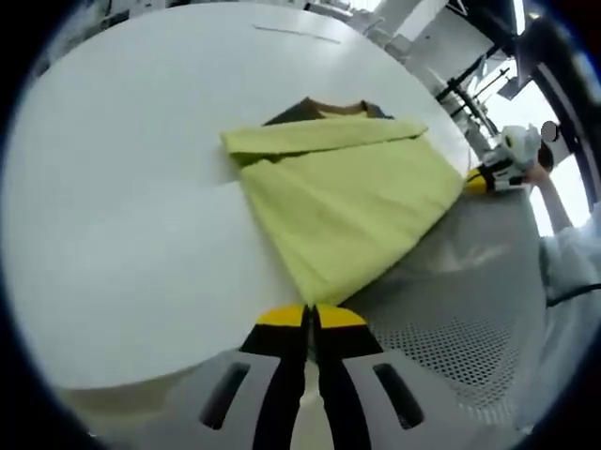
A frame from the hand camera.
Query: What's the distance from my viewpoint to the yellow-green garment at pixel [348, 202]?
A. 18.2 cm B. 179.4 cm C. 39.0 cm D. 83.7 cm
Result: A. 18.2 cm
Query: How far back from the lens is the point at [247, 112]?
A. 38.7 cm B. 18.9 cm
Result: B. 18.9 cm
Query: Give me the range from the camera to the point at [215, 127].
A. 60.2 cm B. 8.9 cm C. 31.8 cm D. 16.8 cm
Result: D. 16.8 cm
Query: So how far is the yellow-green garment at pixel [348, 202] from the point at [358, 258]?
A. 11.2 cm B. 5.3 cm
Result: B. 5.3 cm
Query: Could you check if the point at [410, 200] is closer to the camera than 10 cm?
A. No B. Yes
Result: A. No
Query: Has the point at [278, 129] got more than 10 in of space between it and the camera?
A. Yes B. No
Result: B. No
